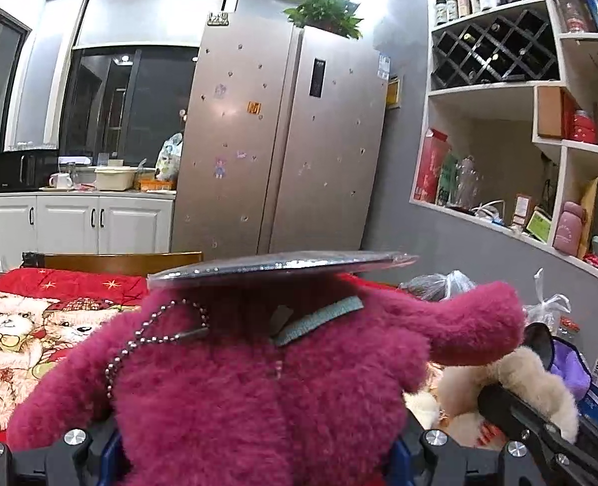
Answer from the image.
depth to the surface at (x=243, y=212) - 133.4 centimeters
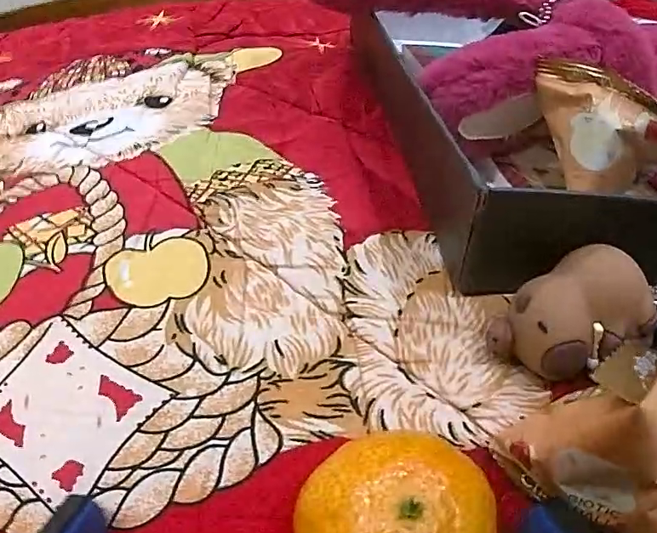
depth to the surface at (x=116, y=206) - 17.8 centimeters
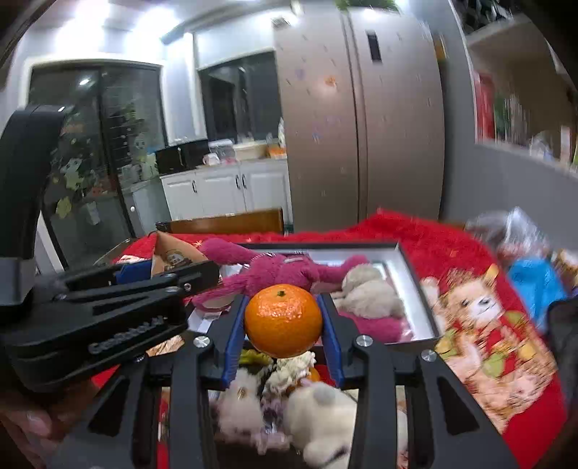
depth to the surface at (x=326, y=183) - 118.2 centimeters
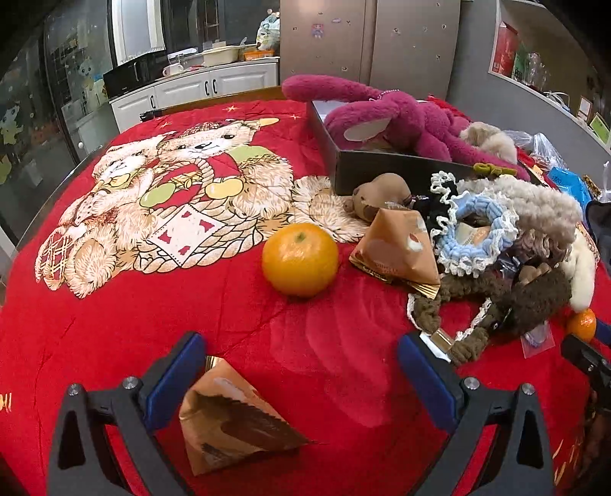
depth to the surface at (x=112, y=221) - 16.2 centimeters
